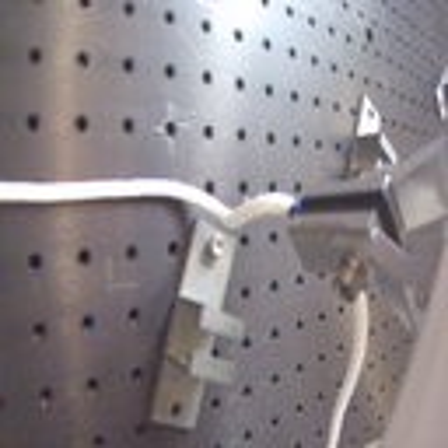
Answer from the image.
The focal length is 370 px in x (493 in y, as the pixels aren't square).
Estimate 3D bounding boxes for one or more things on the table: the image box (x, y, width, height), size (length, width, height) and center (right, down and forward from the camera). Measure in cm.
- silver metal bracket: [150, 220, 95, 210], [8.8, 3.1, 2.8], [-1.1, 4.4, 19.2] cm

